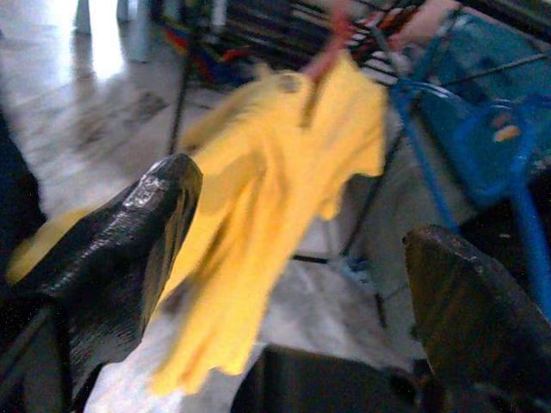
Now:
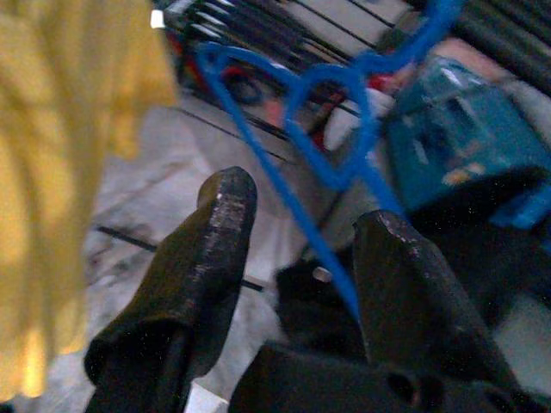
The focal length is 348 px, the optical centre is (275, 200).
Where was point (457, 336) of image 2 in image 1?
on the gripper
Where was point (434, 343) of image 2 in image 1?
on the gripper
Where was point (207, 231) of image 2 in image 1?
on the gripper
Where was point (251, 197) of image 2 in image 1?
on the gripper
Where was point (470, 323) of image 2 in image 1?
on the gripper
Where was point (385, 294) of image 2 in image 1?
on the gripper
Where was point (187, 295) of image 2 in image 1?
on the gripper
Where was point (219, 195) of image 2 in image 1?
on the gripper
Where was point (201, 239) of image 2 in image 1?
on the gripper
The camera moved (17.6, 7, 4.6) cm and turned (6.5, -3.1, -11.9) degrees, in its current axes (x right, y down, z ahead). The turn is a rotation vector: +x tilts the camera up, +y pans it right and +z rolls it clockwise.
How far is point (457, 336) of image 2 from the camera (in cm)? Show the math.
Match in image 1: it moves with the camera, so can't triangulate
Depth by eye ≈ 6.0 cm
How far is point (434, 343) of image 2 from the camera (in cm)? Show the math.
Match in image 1: it moves with the camera, so can't triangulate
Depth by eye ≈ 6.2 cm
